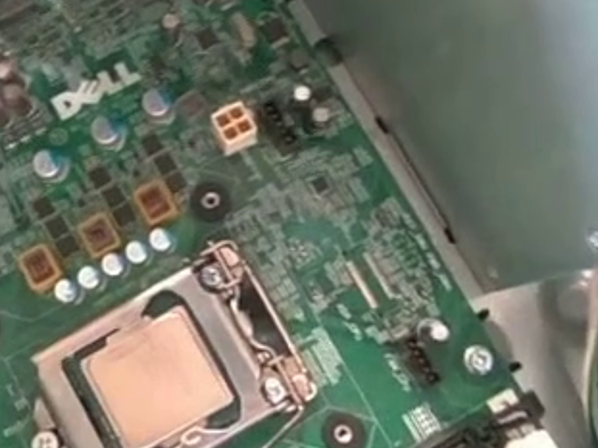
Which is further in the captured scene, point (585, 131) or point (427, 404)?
point (427, 404)

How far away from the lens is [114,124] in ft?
0.72

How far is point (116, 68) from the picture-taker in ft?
0.74

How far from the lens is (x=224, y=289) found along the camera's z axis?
0.702ft

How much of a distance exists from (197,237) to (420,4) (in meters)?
0.09

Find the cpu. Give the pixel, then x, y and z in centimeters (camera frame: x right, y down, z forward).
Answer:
(154, 383), at (-4.0, 4.4, 20.6)

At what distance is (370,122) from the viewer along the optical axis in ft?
0.80

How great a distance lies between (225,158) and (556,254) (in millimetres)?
96

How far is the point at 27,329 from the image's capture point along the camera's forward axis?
0.21 m

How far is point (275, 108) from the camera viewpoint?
223 mm

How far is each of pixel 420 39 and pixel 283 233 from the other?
6.8 cm

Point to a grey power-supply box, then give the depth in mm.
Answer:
[573,4], 130 mm

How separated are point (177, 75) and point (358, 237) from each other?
73mm

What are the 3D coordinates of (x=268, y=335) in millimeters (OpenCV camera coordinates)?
(-9, 32, 216)

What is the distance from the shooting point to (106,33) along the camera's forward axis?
229 millimetres

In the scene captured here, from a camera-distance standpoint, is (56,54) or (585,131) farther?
(56,54)

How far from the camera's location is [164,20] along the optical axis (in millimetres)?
220

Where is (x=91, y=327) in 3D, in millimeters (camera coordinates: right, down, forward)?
(-58, 29, 209)
